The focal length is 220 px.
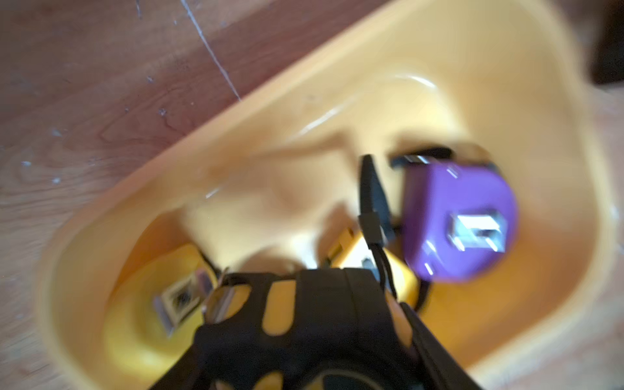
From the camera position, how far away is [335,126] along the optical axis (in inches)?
5.87

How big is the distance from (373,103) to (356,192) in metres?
0.059

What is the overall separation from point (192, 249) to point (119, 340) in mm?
52

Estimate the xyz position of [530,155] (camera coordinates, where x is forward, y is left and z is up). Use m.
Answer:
(0.123, -0.122, 0.018)

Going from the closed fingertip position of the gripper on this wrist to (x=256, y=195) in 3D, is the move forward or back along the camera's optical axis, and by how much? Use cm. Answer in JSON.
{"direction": "forward", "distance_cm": 5.7}

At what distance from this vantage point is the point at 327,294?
0.071m

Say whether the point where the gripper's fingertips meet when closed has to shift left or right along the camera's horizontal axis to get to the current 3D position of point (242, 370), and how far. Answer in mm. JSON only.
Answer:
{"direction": "left", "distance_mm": 19}

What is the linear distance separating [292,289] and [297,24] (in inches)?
5.69

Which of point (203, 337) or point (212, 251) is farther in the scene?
point (212, 251)

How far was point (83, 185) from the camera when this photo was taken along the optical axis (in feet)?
0.467

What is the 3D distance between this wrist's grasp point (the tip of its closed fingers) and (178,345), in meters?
0.074

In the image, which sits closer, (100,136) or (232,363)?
(232,363)

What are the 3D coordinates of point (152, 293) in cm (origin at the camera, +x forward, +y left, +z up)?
(11.1, 8.2, -4.9)

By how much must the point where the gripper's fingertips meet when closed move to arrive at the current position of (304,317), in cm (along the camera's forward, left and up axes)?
(-3.1, 0.3, 1.6)

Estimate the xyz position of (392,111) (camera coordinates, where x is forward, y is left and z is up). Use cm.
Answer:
(15.1, -5.4, 5.1)

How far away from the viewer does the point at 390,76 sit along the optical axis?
0.481ft

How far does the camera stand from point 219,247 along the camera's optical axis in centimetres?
15.6

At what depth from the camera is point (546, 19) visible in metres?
0.089

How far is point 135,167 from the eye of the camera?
14.3 cm

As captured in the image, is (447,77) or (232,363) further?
(447,77)

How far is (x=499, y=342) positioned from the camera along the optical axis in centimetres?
11.5

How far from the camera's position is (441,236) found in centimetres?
13.2

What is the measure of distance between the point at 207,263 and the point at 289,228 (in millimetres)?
64

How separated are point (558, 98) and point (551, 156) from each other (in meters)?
0.030
